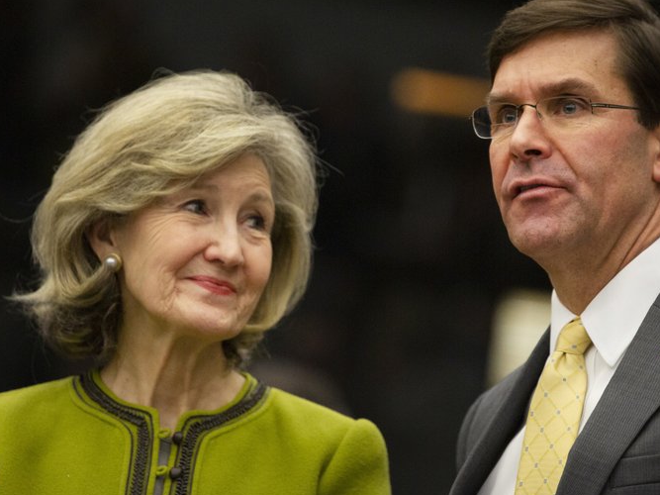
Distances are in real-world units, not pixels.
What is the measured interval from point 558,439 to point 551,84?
984mm

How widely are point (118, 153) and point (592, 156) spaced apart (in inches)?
52.8

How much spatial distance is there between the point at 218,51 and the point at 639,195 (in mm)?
6525

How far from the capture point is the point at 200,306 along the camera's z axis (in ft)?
22.6

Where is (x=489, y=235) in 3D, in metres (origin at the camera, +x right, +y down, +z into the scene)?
(0.86, -0.07, 13.77)

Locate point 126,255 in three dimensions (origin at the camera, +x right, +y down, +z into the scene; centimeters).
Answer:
(-57, 2, 719)

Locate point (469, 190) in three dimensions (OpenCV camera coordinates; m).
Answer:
(0.75, -0.31, 13.76)

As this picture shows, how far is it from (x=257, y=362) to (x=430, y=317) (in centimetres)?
153

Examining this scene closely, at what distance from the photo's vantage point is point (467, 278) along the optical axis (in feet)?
45.2

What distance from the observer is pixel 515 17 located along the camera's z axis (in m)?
7.15

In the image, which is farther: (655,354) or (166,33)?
(166,33)

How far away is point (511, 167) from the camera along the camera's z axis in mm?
6909

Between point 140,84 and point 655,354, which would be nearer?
point 655,354

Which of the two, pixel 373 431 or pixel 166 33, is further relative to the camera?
pixel 166 33

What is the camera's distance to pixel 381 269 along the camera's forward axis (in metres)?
13.5

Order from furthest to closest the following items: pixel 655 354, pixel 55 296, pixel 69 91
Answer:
1. pixel 69 91
2. pixel 55 296
3. pixel 655 354

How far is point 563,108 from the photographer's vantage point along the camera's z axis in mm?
6810

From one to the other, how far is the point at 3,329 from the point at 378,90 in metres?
2.58

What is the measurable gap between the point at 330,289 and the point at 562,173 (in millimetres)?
6770

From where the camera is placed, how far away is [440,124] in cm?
1381

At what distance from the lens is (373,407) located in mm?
13383

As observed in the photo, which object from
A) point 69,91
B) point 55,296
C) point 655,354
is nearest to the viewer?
point 655,354

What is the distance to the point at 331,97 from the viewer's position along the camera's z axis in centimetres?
1341
